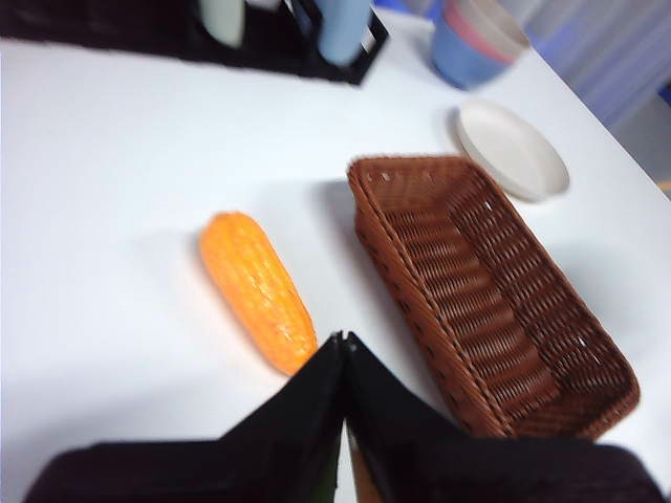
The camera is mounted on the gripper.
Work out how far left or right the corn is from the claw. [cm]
6.8 cm to the left
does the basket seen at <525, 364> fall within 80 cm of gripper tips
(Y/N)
Y
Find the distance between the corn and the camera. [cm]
approx. 32.2 cm
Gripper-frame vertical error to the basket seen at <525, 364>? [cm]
17.4 cm down
